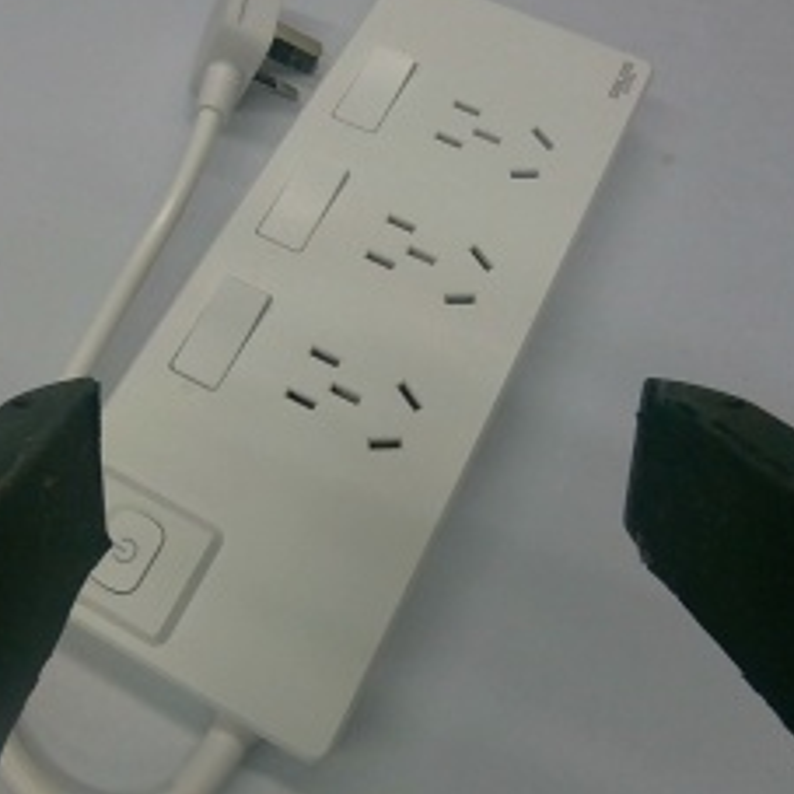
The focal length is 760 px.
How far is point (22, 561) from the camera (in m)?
0.076
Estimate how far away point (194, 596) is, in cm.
17.2
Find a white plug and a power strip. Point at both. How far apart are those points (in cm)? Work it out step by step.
White plug: at (250, 36), depth ≈ 22.0 cm
Power strip: at (299, 410), depth ≈ 18.7 cm
Offset across the image ≈ 10.8 cm
Depth offset = 22.0 − 18.7 = 3.3 cm
Distance = √(offset across the image² + depth offset²) = √(10.8² + 3.3²) = 11.3 cm
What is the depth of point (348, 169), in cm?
21.0
